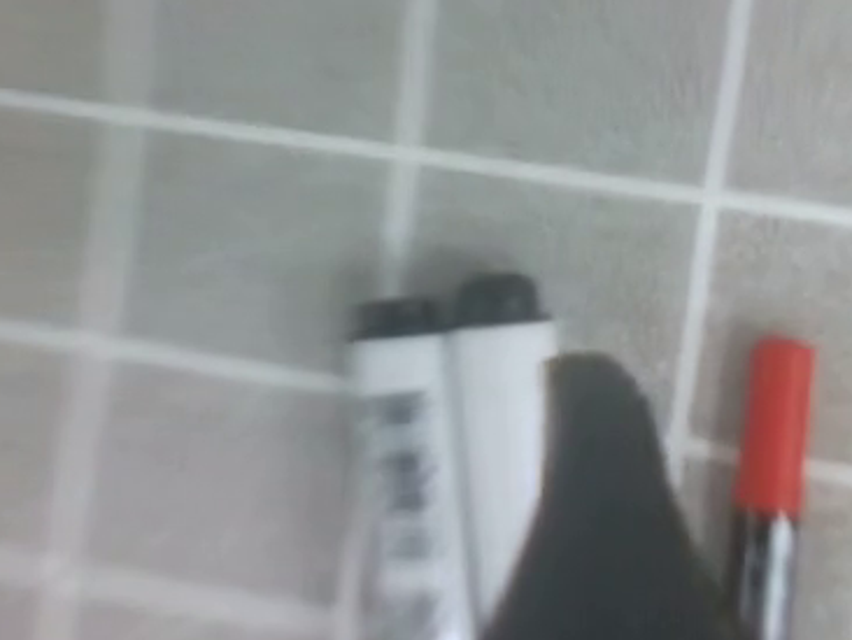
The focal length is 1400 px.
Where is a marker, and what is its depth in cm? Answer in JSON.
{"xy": [774, 448], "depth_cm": 22.2}
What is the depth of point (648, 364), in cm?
23.1
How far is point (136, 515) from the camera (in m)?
0.247
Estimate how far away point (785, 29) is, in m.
0.226
